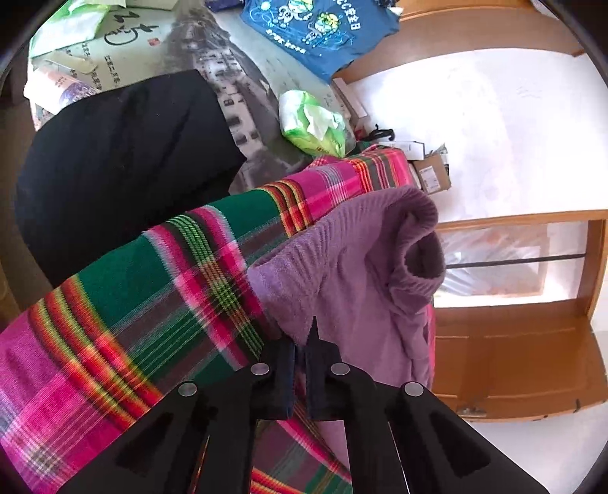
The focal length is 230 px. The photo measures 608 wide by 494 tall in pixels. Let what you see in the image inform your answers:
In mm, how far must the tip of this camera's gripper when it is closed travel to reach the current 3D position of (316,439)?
122

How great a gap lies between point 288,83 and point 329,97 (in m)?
0.16

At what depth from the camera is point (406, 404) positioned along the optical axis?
6.2 cm

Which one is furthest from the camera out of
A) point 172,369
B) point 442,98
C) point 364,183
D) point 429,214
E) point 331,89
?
point 442,98

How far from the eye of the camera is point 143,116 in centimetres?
14.0

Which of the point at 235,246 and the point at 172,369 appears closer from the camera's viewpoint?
the point at 172,369

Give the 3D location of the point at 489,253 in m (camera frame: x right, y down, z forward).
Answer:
(1.352, -0.058, 1.312)

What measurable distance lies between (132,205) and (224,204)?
0.352 feet

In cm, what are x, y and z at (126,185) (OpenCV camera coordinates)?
(-14.5, -6.2, 14.4)

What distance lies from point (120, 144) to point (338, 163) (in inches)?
8.09

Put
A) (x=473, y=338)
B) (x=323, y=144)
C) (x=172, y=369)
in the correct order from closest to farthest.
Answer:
(x=172, y=369)
(x=323, y=144)
(x=473, y=338)

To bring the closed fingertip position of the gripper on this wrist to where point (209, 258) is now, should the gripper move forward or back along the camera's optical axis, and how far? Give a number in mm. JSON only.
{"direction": "back", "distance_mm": 24}

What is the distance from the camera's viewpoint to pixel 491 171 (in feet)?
2.89

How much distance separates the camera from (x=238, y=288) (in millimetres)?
118

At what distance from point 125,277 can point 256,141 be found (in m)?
0.27

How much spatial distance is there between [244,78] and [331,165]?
0.747 feet

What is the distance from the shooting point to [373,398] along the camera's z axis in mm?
65

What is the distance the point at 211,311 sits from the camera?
105 mm

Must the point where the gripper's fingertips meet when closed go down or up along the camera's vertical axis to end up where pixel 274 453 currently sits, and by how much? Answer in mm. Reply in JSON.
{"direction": "down", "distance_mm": 100}

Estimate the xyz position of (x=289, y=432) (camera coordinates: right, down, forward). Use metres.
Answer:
(-0.010, 0.123, 0.136)

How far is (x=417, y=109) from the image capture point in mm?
950

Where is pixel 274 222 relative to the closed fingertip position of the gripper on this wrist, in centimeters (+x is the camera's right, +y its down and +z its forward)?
(-1.7, -5.8, 1.0)

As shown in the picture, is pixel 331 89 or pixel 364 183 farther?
pixel 331 89

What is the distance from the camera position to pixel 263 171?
0.30 meters

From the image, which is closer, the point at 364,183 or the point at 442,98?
the point at 364,183

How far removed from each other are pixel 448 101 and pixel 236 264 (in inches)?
53.14

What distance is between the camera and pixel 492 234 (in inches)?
48.79
